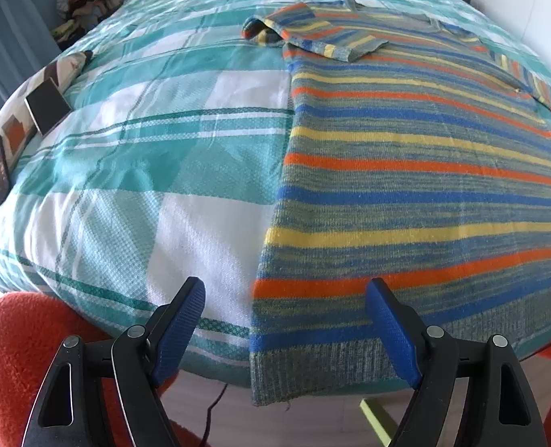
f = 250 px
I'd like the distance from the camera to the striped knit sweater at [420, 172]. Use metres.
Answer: around 0.150 m
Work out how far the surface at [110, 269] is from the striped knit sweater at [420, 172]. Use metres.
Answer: around 0.222 m
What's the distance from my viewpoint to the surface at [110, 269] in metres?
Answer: around 0.138 m
